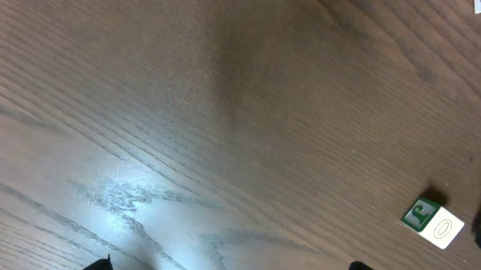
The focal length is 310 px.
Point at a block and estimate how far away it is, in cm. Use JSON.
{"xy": [428, 218], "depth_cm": 26.5}
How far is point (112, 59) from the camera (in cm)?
23.8
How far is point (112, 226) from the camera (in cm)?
26.7
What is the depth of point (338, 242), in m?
0.290
